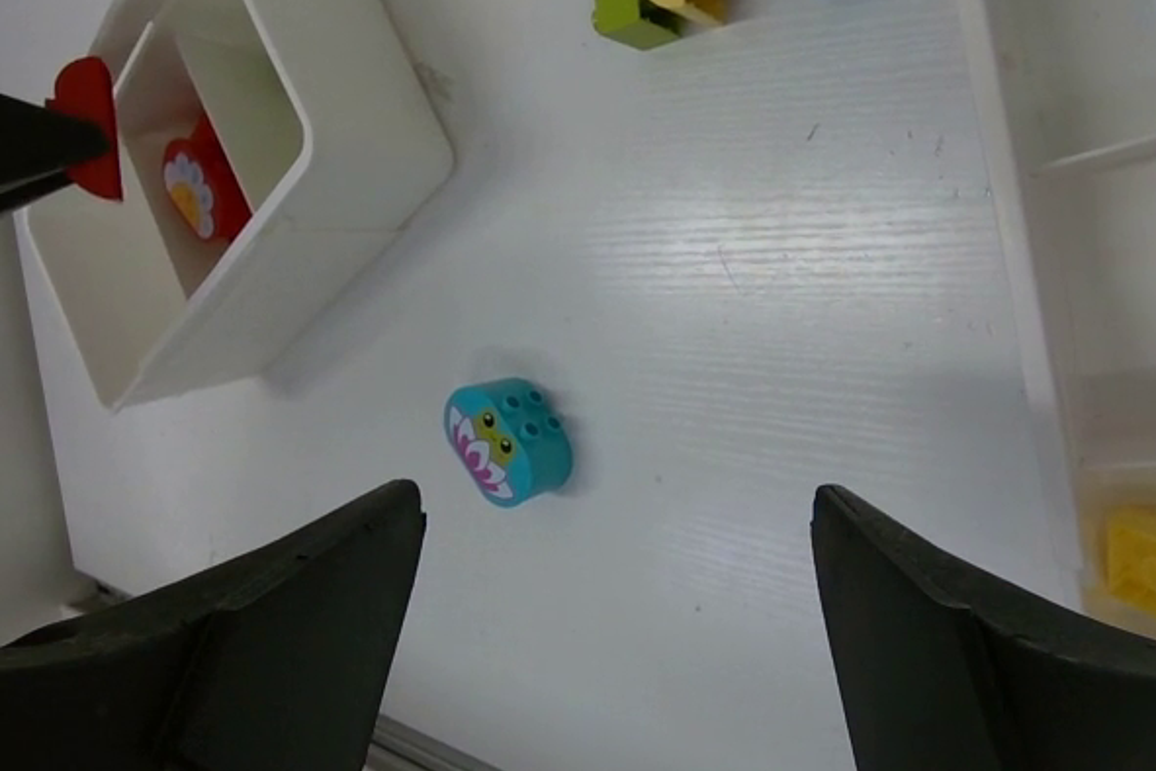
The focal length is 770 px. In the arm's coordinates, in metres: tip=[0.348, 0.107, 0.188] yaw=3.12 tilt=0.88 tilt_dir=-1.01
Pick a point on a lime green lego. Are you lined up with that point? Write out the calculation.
Lime green lego: at (628, 20)
Where the gripper would land, going straight down: (880, 391)
Gap right in the picture ≈ -0.090 m
Gap up in the picture ≈ 0.136 m
Picture right, in the arm's axes = (cos(yaw), sin(yaw)) = (cos(3.12), sin(3.12)) = (-1.000, 0.022)
Picture up, in the arm's axes = (-sin(yaw), cos(yaw)) = (-0.022, -1.000)
Move = gap right × picture right + gap up × picture up = -0.090 × (-1.000, 0.022) + 0.136 × (-0.022, -1.000) = (0.087, -0.138) m
Target = tip + move = (0.348, 0.107) + (0.087, -0.138) = (0.435, -0.031) m
Distance to move = √(0.087² + (-0.138)²) = 0.163 m
Lined up (within 0.02 m)? 0.163 ≥ 0.02, so no
